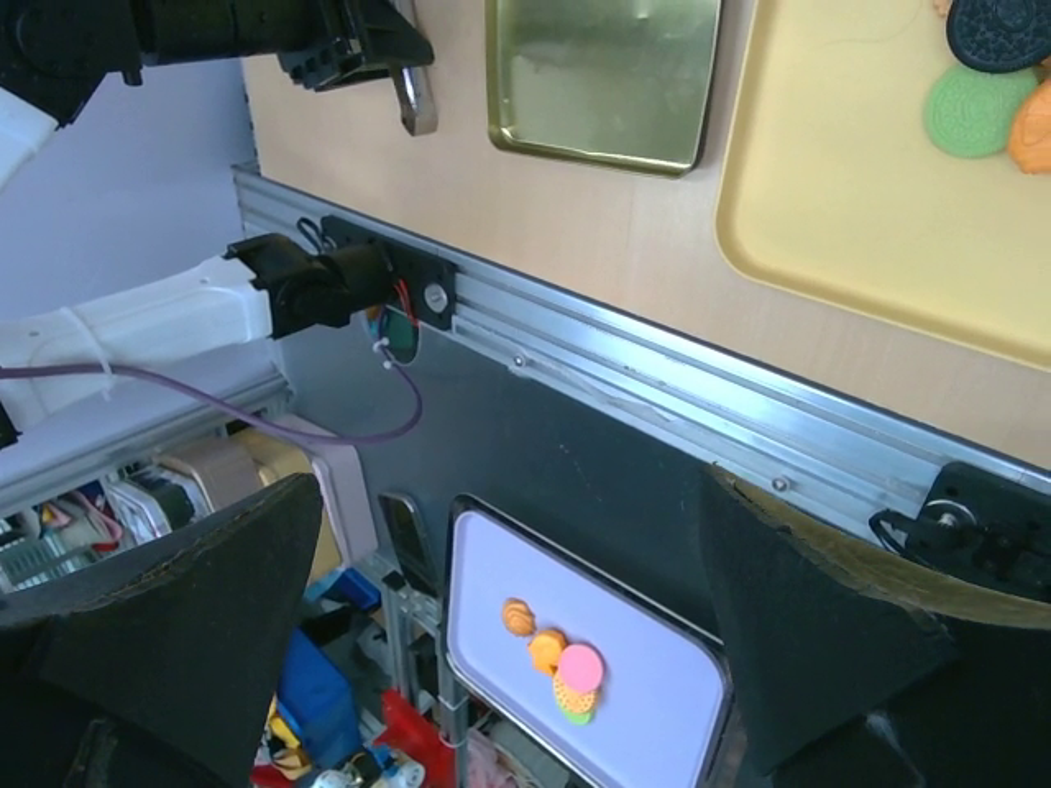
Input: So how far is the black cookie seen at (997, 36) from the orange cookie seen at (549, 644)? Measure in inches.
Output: 21.8 in.
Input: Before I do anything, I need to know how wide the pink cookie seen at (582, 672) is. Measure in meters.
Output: 0.041 m.
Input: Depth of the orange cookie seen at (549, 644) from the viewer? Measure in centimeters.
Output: 62.2 cm.
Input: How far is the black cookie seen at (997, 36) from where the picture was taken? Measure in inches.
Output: 10.3 in.
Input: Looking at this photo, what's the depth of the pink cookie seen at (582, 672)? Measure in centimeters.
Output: 59.8 cm.
